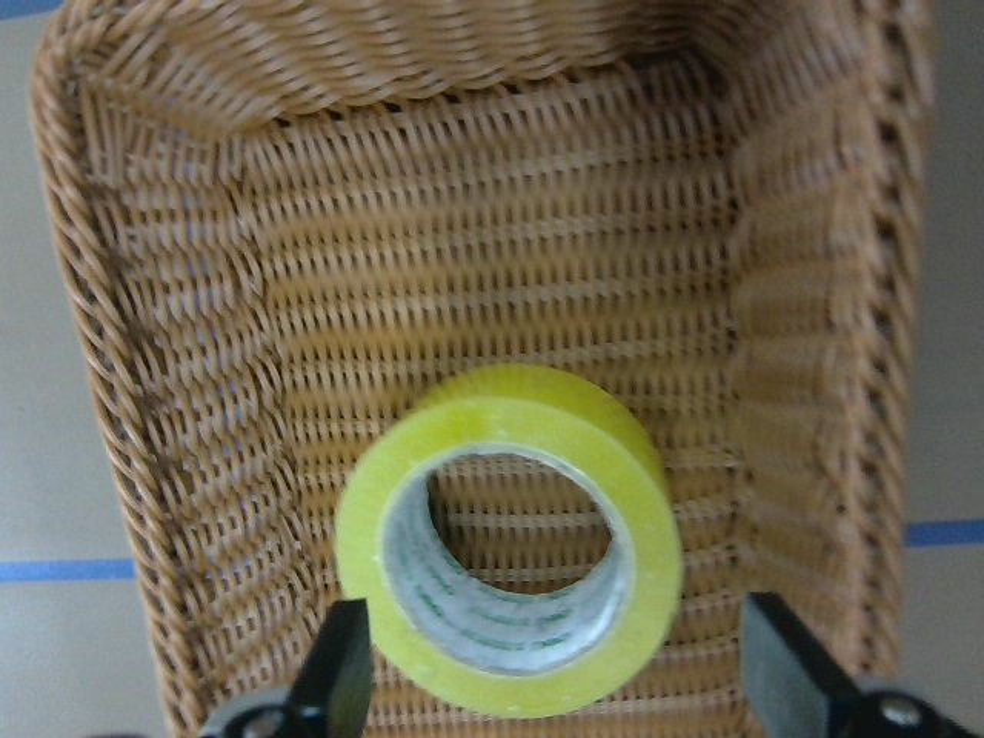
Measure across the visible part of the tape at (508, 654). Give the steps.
Actual size ~ 11.0 cm
Edge pixels: (402, 420), (636, 673)
Size in the image = sqrt((636 - 402)**2 + (673 - 420)**2) = 345 px
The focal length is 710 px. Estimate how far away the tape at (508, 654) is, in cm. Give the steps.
Depth = focal length * actual size / size in the image = 710 * 11.0 / 345 = 22.6 cm
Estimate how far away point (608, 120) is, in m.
0.237
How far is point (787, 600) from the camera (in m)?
0.239
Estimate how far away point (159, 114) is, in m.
0.234
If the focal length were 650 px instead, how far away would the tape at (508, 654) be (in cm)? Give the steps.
Depth = focal length * actual size / size in the image = 650 * 11.0 / 345 = 20.7 cm
